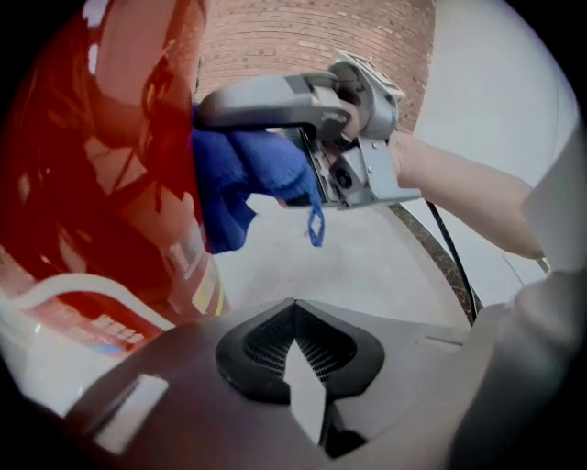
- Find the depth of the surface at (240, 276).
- The depth is 33.8 centimeters.
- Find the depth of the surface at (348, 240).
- Maybe 56.0 centimeters.
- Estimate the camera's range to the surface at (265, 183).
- The camera is 10.3 centimeters from the surface at (265, 183).
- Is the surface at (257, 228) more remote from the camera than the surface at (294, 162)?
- Yes.
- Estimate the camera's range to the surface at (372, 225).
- 72.7 centimeters.
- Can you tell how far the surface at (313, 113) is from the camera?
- 9.4 centimeters from the camera.
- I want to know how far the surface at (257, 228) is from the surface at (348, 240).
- Just about 37.9 centimeters.
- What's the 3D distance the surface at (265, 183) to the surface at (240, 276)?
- I'd say 30.3 centimeters.
